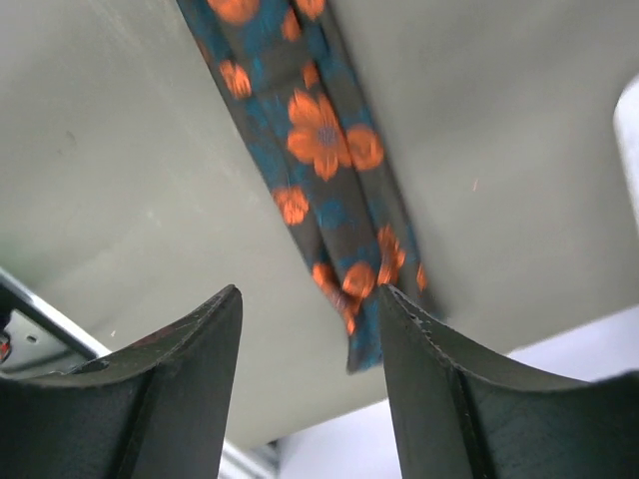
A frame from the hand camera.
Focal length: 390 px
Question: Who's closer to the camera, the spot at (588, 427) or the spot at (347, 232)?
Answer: Going with the spot at (588, 427).

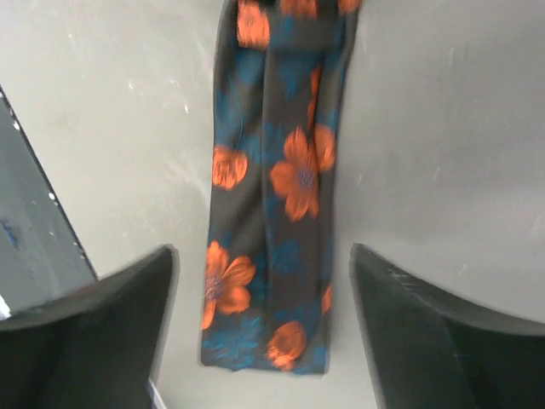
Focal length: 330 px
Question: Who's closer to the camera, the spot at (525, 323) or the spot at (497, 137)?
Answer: Going with the spot at (525, 323).

